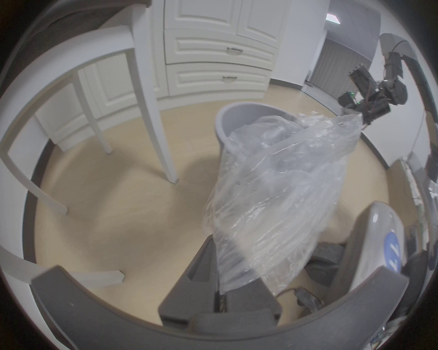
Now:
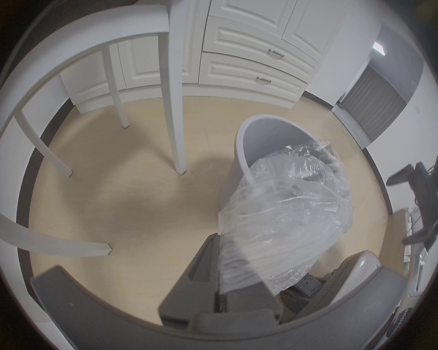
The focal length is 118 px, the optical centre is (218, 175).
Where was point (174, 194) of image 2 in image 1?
[172, 203]
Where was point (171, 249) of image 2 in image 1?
[184, 258]
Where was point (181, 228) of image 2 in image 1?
[188, 234]
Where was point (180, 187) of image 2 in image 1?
[176, 195]
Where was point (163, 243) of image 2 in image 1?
[175, 255]
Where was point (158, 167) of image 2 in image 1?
[151, 182]
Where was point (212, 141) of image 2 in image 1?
[196, 145]
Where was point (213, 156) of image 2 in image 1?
[201, 158]
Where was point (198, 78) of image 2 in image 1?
[168, 91]
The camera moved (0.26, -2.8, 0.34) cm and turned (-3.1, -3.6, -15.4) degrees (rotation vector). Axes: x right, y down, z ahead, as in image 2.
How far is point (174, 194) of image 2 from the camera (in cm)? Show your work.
Same point in image 1: (172, 203)
Lens distortion: small
Without the rotation = (172, 203) rotated by (3.1, 3.6, 15.4) degrees = (176, 184)
Shift in y = 184 - 194 = -10 px
Pixels from centre = 184 - 175 = 9 px
Depth = (focal length * move down - pixels from centre * move ahead) / shift = (118 * (-2.8) - 9 * 0.34) / (-10) = (-330.4 - 3.06) / (-10) = -333.46 / (-10) = 33.3 cm
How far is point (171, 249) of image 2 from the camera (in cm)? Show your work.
Same point in image 1: (184, 258)
Lens distortion: too large to triangulate
Depth by eye: about 26.6 cm
